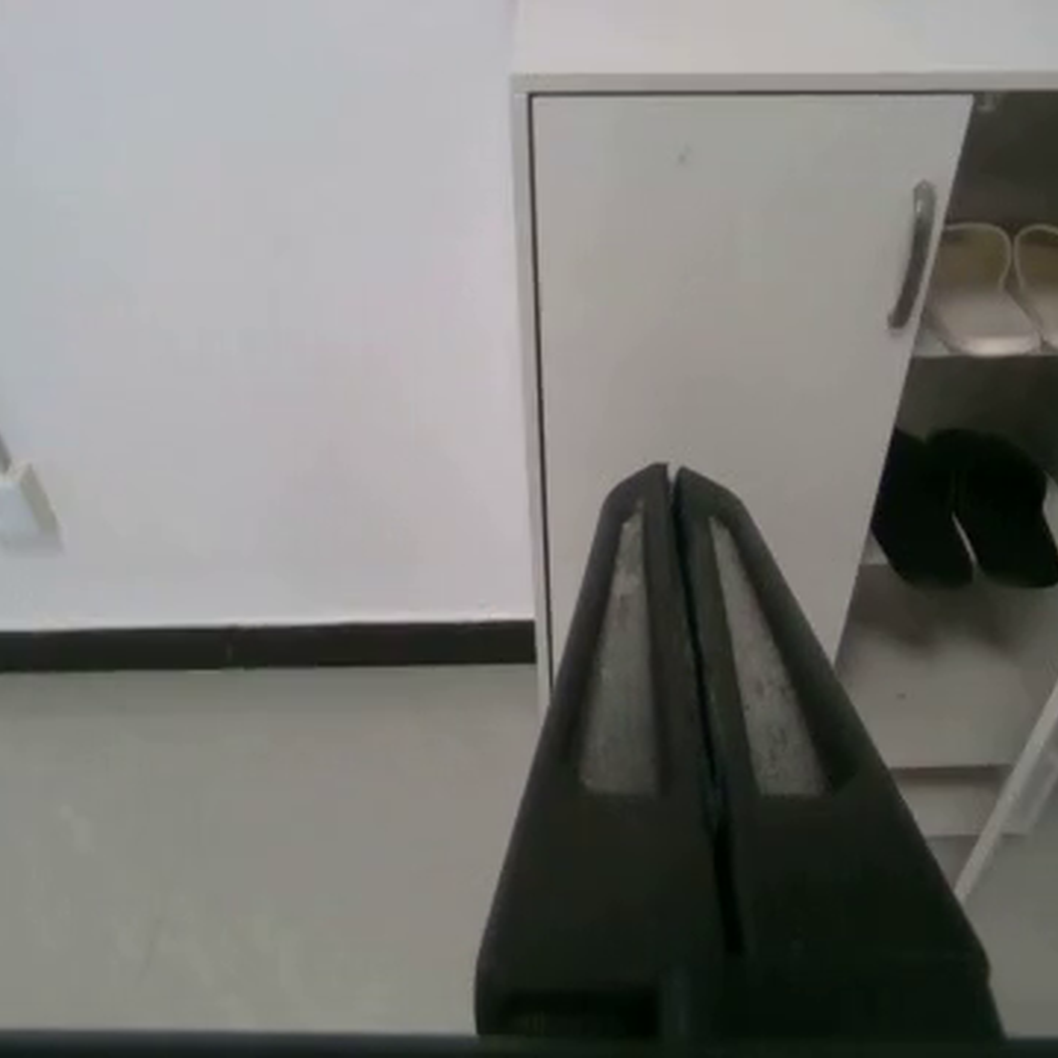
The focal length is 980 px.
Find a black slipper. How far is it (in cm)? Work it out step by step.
Pixel: (997, 483)
Edge pixels: (960, 522), (1045, 490)
Apparent size = sqrt((1045 - 960)^2 + (522 - 490)^2) = 91 px
Actual size: about 7.1 cm
Distance = focal length * actual size / apparent size = 980 * 7.1 / 91 = 76.5 cm
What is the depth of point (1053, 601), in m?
0.782
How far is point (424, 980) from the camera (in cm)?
77.5
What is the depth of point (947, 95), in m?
0.440
